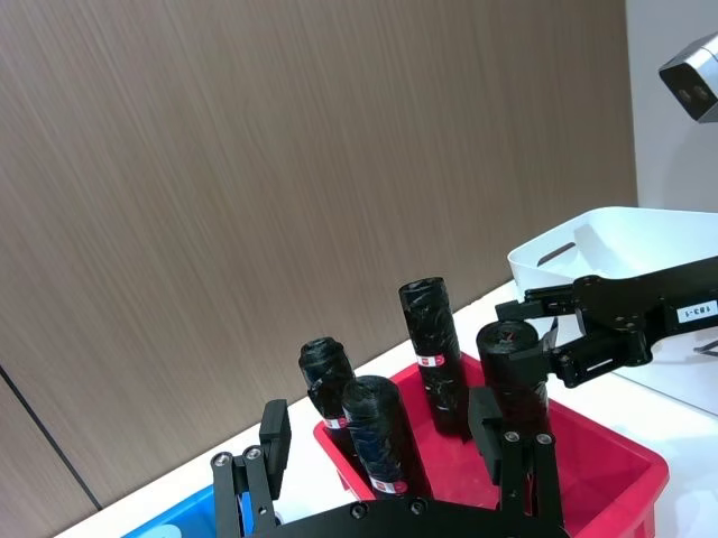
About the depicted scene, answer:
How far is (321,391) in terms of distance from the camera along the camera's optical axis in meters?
0.37

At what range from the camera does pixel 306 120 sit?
0.54 metres

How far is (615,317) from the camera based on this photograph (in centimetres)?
25.5

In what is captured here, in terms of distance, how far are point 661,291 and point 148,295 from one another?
1.582 ft

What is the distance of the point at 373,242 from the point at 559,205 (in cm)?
36.6

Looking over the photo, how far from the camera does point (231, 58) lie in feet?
1.61

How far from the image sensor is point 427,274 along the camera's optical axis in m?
0.67

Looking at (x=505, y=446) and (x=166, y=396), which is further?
(x=166, y=396)

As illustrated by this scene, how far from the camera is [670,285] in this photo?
10.54 inches

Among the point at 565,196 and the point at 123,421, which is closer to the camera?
the point at 123,421

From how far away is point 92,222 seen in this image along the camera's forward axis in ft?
1.51

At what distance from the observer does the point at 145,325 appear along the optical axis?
502 millimetres

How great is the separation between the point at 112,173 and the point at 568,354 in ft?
1.50

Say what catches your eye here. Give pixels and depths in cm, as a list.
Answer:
- black roll [377, 430]: 29.1 cm
- white box [595, 241]: 61.9 cm

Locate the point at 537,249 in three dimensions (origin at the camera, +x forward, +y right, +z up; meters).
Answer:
(0.580, 0.233, 0.018)

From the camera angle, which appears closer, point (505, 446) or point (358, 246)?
point (505, 446)

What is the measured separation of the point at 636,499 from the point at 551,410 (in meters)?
0.10

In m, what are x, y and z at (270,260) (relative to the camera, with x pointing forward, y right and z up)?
(0.554, -0.112, 0.003)
